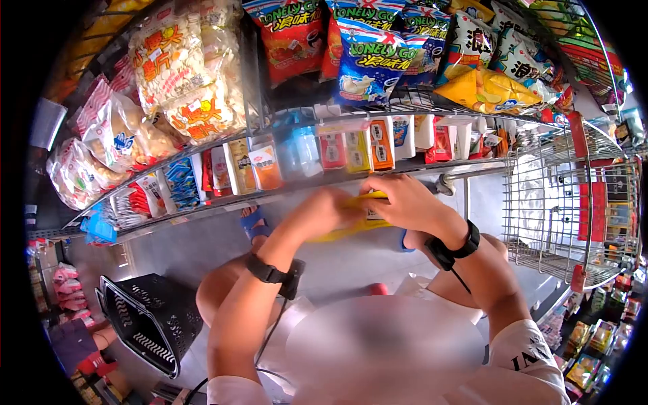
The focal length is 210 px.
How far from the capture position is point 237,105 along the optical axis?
12.37 inches

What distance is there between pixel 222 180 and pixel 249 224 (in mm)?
251

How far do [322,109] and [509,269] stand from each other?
585mm

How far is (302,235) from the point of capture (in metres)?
0.296

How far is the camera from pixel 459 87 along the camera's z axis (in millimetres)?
354

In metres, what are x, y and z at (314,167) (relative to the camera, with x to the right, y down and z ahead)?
(-0.074, -0.116, 0.574)

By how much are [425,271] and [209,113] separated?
0.905 metres

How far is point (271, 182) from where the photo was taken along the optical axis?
1.969ft

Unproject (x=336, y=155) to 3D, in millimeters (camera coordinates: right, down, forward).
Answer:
(-12, -157, 602)

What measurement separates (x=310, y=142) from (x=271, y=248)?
35.5cm

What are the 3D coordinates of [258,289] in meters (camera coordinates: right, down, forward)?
(-0.115, 0.113, 0.262)

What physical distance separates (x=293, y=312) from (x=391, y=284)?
0.511 meters

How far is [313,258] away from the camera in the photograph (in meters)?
0.791

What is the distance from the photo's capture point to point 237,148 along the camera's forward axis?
560mm

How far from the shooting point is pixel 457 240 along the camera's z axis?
0.931ft

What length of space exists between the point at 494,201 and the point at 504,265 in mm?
813

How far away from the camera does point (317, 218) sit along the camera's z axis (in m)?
0.308

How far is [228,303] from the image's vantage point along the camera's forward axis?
25.1cm
